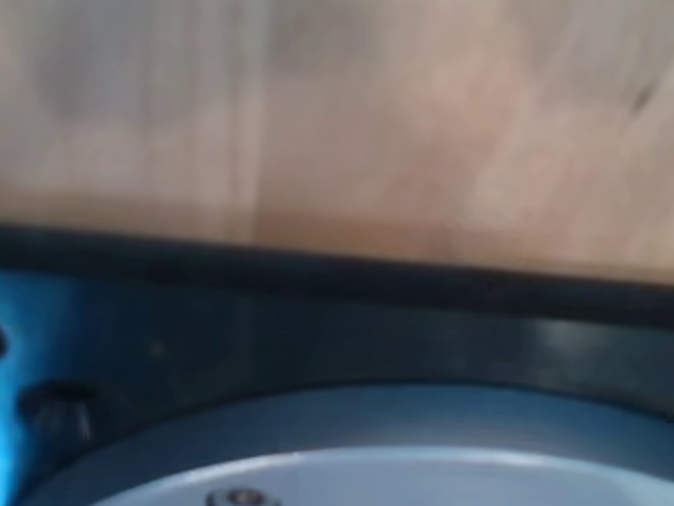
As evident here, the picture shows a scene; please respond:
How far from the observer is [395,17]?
0.11 meters

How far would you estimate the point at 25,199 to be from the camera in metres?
0.13

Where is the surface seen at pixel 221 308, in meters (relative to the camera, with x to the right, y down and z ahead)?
(-0.013, 0.006, 0.134)

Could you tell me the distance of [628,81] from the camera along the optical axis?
0.12 metres

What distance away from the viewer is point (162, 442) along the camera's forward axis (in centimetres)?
13.7

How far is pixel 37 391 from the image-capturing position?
0.15m

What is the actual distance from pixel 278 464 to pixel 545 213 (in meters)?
0.04

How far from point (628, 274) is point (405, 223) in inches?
1.02

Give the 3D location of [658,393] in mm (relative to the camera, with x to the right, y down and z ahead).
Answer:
(37, 16, 144)

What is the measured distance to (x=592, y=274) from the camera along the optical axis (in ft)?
0.45

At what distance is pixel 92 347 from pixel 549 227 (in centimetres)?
5.3

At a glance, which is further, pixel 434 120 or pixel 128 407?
pixel 128 407

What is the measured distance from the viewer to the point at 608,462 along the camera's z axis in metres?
0.14

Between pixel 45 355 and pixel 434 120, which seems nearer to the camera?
pixel 434 120

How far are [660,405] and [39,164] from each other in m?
0.07

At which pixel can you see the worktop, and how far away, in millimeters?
(339, 1), 109 millimeters

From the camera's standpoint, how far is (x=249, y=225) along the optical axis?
0.13 metres
